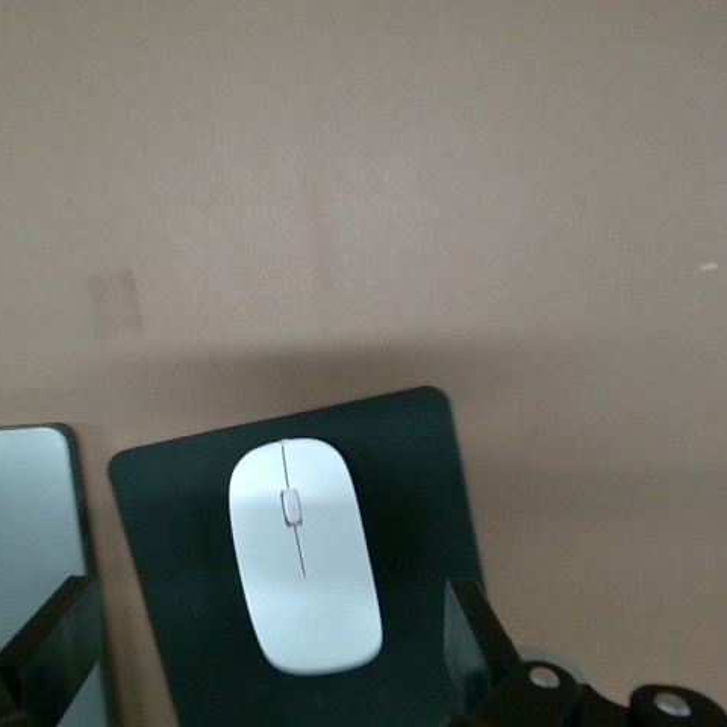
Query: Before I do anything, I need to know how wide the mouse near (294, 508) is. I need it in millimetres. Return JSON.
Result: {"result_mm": 60}
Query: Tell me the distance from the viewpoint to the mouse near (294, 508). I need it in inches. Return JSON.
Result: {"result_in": 10.5}
